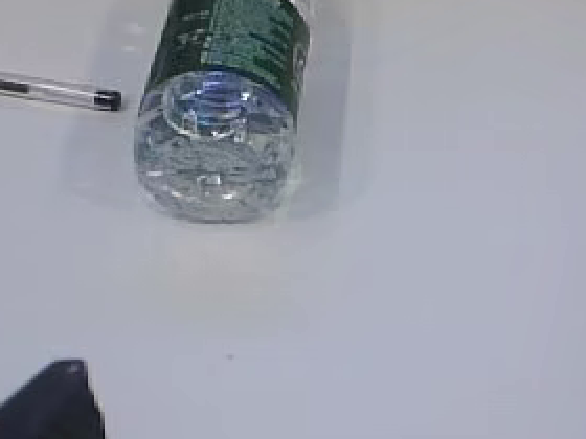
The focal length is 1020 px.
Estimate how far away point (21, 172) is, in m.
0.424
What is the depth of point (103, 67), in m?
0.463
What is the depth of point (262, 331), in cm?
37.9
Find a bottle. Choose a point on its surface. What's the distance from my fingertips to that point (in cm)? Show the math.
Where the fingertips would meet: pixel (366, 387), depth ~ 12.1 cm
Bottle: pixel (216, 126), depth ~ 37.3 cm
Forward = object depth - fingertip depth = 37.3 - 12.1 = 25.2 cm
Right of the fingertips ~ -5.7 cm
Down from the fingertips ~ -4.2 cm
Distance = sqrt(forward**2 + right**2 + down**2) = sqrt(25.2**2 + (-5.7)**2 + (-4.2)**2) = 26.2 cm
